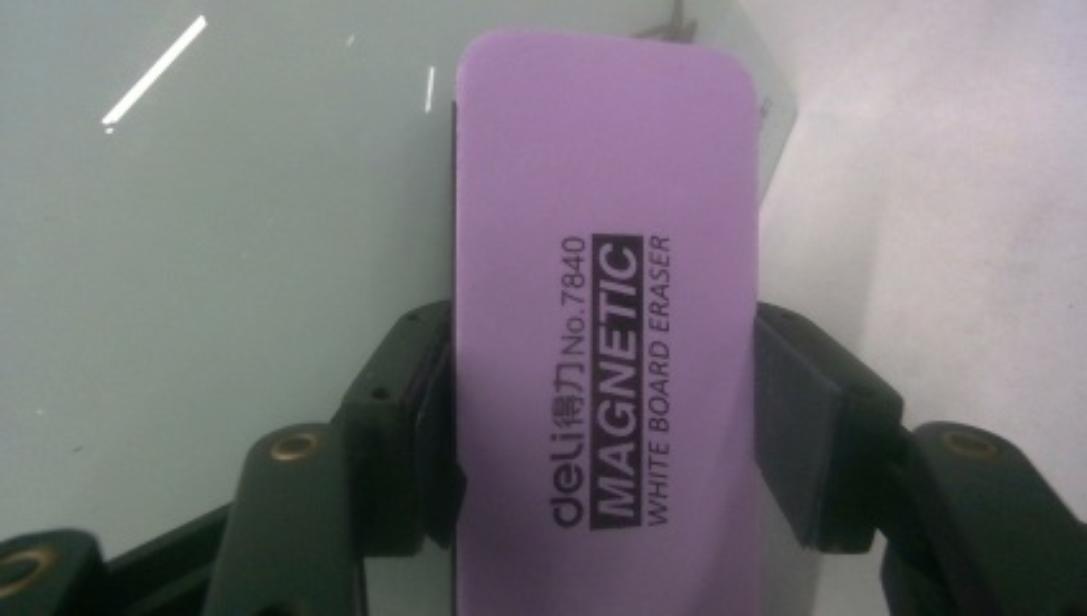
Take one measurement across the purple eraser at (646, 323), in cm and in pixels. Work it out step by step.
Real span ≈ 4.4 cm
Edge pixels: (457, 323), (749, 323)
Span in pixels = 749 − 457 = 292 px
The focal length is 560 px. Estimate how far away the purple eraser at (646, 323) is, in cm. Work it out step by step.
Distance = focal length × real span ÷ span in pixels = 560 × 4.4 ÷ 292 = 8.4 cm
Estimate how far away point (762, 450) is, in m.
0.08
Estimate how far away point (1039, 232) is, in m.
0.13
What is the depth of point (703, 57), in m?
0.09
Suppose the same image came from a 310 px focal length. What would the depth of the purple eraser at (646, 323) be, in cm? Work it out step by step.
Distance = focal length × real span ÷ span in pixels = 310 × 4.4 ÷ 292 = 4.7 cm
